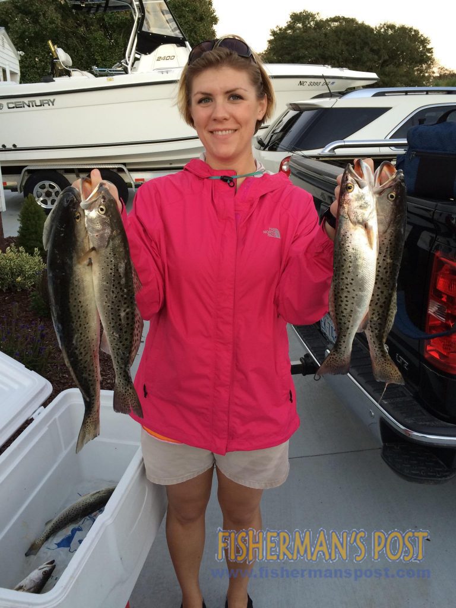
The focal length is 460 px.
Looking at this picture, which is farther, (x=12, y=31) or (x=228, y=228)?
(x=12, y=31)

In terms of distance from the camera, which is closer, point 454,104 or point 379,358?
point 379,358

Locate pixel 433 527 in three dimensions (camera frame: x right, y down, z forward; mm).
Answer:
(1225, 1331, 2738)

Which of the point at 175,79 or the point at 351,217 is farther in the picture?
the point at 175,79

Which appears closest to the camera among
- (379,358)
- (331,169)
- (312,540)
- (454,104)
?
(379,358)

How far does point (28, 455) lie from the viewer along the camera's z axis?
2.31m

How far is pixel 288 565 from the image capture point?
8.45 ft

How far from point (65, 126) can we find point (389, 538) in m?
9.42

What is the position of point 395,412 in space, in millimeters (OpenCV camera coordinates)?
(866, 563, 2375)

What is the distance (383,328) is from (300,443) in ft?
6.90

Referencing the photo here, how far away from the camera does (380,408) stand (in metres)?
2.45

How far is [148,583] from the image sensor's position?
2449 mm

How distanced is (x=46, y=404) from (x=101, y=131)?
7133 mm

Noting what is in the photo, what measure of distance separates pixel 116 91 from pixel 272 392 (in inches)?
349

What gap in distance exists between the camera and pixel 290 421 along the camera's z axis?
6.41 feet

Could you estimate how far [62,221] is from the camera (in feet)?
4.22

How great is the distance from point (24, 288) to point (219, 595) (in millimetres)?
4304

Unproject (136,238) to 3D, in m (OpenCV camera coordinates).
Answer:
(-0.32, -0.23, 1.64)

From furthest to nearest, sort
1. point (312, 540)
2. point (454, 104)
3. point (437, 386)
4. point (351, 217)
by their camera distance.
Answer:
1. point (454, 104)
2. point (312, 540)
3. point (437, 386)
4. point (351, 217)

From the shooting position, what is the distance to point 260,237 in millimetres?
1746

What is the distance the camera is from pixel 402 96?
6.18m

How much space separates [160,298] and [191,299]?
129 millimetres

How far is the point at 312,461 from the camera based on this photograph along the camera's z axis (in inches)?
130
